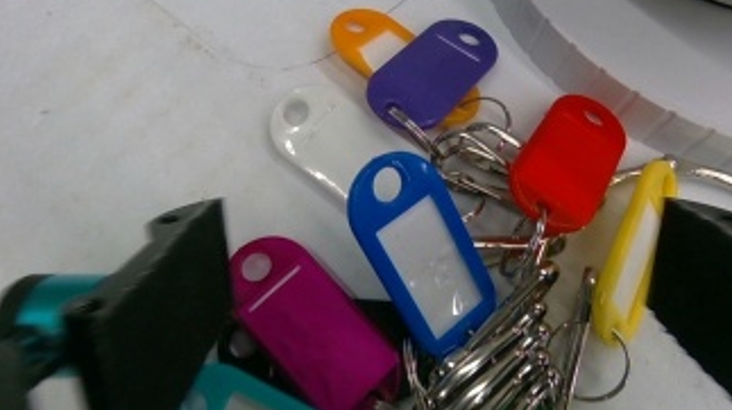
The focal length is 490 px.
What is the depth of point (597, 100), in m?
0.132
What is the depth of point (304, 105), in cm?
13.1
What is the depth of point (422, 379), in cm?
10.2
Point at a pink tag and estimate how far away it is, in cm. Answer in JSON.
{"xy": [329, 349], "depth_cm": 10.4}
